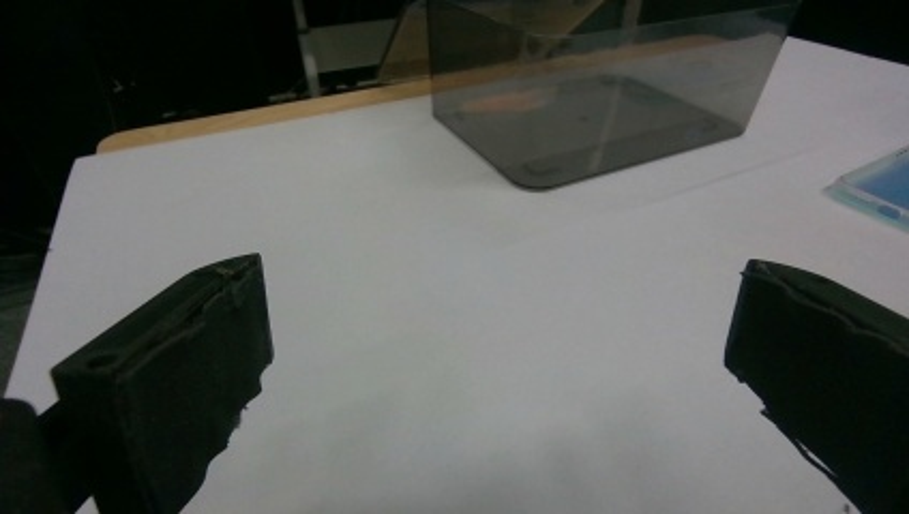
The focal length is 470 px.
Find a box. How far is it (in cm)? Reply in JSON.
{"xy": [588, 86], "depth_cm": 27.8}
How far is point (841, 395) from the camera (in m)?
0.066
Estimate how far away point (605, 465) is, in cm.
16.9
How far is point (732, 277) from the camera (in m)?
0.247
